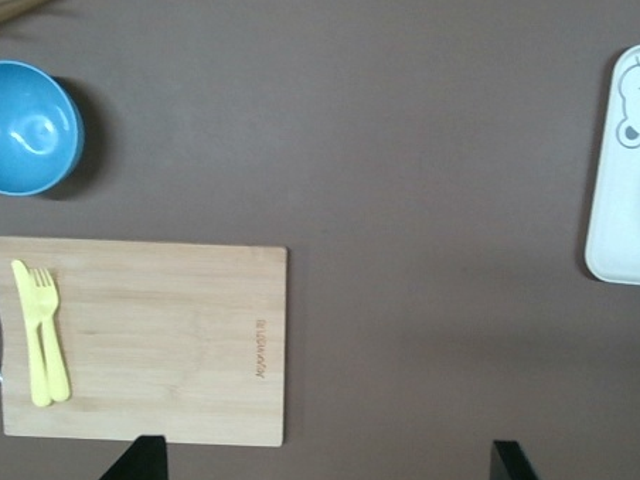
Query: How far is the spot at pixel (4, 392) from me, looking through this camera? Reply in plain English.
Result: Maybe 66.3 cm.
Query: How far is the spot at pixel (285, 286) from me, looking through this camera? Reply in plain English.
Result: Maybe 62.8 cm.
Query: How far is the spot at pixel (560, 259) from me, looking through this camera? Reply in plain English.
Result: Maybe 61.7 cm.
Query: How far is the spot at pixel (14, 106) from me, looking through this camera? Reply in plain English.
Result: Maybe 61.9 cm.
